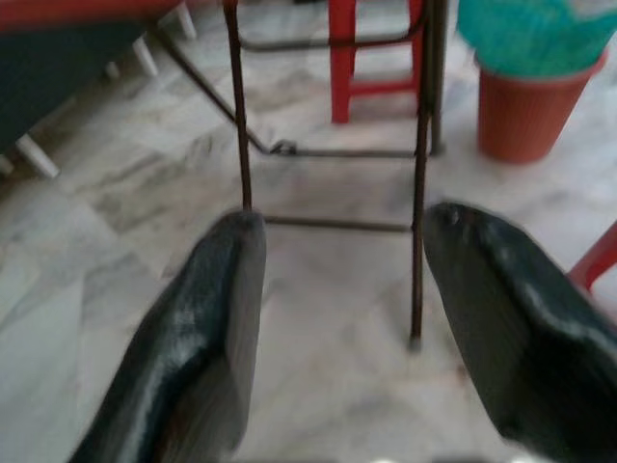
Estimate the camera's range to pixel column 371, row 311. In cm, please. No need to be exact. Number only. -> 86
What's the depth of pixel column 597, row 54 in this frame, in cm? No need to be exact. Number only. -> 81
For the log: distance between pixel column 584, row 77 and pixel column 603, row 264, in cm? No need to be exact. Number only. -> 45
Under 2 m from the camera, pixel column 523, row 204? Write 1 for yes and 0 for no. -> 1
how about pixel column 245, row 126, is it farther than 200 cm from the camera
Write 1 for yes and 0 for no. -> 0
